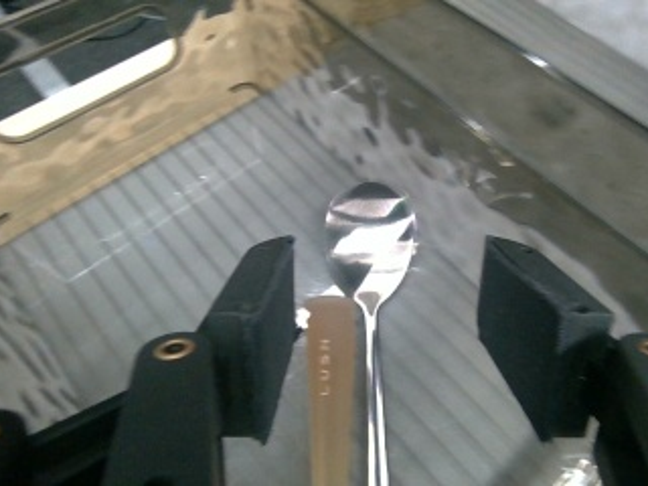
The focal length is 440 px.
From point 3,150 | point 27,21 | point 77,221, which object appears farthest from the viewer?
point 77,221

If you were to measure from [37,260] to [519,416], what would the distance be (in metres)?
0.211

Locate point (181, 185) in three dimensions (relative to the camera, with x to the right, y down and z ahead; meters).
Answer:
(-0.068, -0.028, 0.215)

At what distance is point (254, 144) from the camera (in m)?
0.226

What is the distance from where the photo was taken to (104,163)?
0.215 metres

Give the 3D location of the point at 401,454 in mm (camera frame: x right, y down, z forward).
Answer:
(29, 78, 159)

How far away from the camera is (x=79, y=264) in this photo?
197 millimetres

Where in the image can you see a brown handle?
(331, 395)

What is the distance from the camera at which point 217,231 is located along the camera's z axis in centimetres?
20.3

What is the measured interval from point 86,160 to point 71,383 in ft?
0.332

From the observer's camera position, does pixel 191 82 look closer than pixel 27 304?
No

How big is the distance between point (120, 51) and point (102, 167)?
5.5cm

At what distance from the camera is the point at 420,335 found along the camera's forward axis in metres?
0.179

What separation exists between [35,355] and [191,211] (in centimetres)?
8.4

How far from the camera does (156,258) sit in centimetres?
19.8

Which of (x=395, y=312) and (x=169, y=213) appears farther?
(x=169, y=213)

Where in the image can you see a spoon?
[371,244]

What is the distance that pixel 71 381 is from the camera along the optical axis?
6.83 inches

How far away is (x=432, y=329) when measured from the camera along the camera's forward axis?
0.180m
